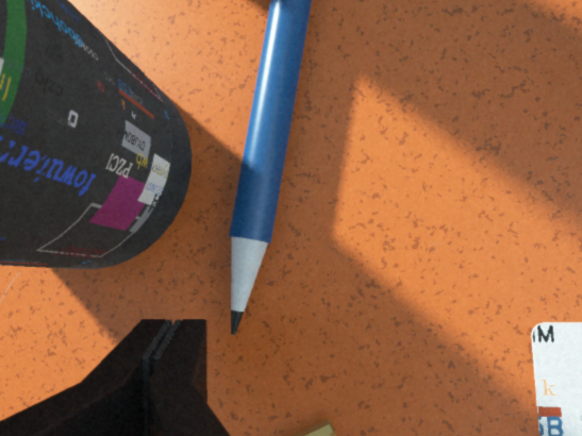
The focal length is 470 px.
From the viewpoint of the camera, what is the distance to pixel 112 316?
13.4 cm

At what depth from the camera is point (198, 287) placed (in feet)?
0.430

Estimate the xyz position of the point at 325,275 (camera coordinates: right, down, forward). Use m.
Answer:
(0.009, 0.016, 0.126)

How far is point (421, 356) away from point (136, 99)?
0.304ft

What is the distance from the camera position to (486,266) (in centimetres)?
12.0

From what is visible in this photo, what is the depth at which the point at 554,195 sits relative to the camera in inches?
4.73

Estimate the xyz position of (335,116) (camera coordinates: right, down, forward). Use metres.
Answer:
(0.013, -0.029, 0.132)

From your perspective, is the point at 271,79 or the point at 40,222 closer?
the point at 40,222

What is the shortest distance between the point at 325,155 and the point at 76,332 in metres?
0.087

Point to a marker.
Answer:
(269, 127)

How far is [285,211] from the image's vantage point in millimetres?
130

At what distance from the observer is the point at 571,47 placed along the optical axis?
0.409 ft

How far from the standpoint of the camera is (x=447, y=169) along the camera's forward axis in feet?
0.410

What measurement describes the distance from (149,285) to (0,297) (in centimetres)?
4.7

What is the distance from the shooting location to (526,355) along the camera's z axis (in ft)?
0.381

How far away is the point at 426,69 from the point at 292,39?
3.8cm

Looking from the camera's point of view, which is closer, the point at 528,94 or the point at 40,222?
the point at 40,222
